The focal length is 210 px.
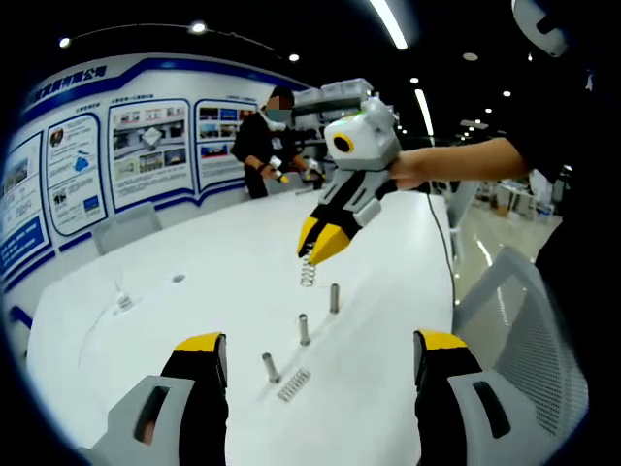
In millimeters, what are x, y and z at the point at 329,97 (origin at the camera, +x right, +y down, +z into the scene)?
(156, -1760, 2145)

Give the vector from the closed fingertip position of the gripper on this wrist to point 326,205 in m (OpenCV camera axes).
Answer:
(0.008, -0.099, 0.134)

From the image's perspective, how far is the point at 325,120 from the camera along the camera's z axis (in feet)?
11.21

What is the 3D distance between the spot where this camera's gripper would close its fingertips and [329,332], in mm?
219

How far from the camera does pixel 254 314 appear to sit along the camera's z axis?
35.2cm

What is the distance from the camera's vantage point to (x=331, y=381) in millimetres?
226

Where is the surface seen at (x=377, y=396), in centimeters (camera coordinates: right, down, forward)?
(7.7, 20.0, 19.5)

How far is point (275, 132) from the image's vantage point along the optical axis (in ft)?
4.49

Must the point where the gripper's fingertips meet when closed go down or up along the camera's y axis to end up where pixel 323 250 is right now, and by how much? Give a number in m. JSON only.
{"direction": "up", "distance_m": 0.045}

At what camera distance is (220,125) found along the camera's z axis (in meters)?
2.02

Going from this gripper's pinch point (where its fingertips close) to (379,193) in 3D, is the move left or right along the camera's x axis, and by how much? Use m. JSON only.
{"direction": "right", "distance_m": 0.067}

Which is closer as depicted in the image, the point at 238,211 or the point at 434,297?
the point at 434,297

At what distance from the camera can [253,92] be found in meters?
2.23

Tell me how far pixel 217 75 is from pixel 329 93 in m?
1.45

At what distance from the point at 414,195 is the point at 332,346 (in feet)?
4.65

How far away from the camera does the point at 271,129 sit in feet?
4.38

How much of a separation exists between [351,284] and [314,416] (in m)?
0.29

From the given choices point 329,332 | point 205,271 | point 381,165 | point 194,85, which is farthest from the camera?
point 194,85

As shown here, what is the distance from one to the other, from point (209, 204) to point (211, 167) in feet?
1.44

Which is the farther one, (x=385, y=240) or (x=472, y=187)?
(x=472, y=187)

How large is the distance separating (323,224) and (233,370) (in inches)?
9.53

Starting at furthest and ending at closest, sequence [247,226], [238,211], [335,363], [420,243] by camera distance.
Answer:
[238,211], [247,226], [420,243], [335,363]

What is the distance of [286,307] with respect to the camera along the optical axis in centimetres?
37.2

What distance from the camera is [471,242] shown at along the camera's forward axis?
2363mm

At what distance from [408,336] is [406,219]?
667 millimetres

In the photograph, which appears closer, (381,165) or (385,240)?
(381,165)

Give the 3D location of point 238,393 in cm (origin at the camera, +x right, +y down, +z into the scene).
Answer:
(-10.3, 20.4, 19.9)
